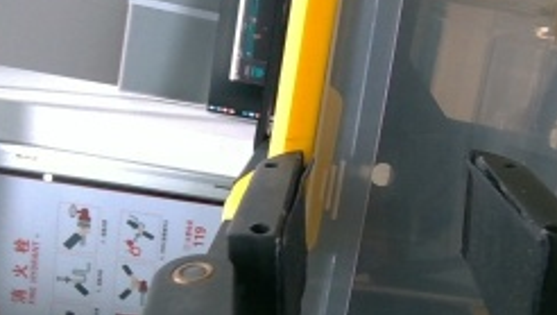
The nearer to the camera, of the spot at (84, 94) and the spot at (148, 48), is the spot at (84, 94).
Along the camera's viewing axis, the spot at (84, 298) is 1.24 m out.
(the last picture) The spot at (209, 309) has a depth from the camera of 0.06 m.
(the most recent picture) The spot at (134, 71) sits 1.72 m from the camera.
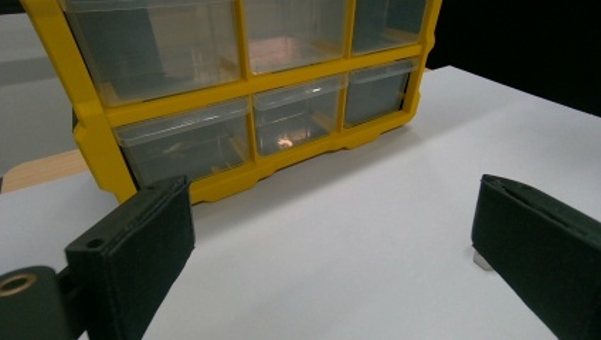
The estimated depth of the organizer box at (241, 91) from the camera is 0.28 m.
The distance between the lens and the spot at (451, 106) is 0.52 m.
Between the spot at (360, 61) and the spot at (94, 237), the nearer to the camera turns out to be the spot at (94, 237).
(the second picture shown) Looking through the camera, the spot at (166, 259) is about 0.08 m away.
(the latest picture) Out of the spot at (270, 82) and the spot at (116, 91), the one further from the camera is the spot at (270, 82).
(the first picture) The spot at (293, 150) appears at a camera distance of 0.10 m.
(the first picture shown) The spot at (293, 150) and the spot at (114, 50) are 2.72 m apart.
